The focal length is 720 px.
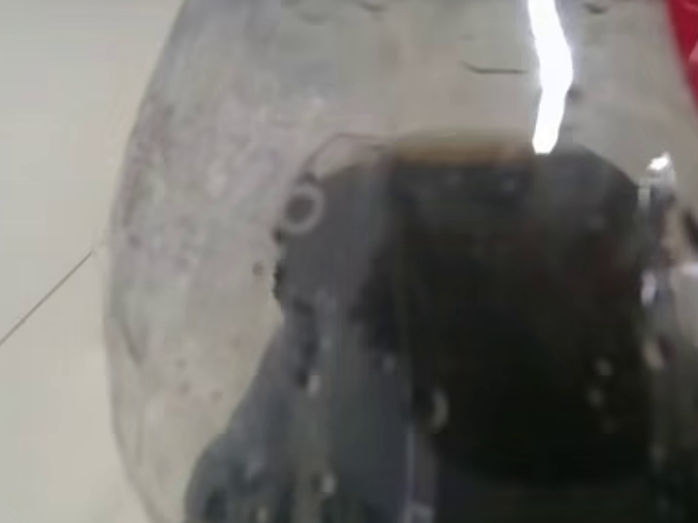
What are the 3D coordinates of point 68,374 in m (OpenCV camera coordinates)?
(-0.110, 0.045, 0.293)

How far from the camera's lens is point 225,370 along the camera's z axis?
0.604 feet

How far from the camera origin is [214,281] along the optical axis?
20.2 cm

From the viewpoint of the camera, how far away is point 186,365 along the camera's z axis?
0.20 metres

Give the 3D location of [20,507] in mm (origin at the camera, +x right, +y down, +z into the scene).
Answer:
(-107, 81, 246)

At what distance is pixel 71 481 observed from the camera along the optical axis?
0.824 ft

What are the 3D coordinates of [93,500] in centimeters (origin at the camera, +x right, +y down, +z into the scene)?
(-8.3, 7.8, 24.4)

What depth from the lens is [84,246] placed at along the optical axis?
365mm

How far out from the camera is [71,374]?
0.960 feet

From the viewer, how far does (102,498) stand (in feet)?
0.80

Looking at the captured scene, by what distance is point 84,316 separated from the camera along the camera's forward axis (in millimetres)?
322

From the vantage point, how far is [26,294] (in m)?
0.34
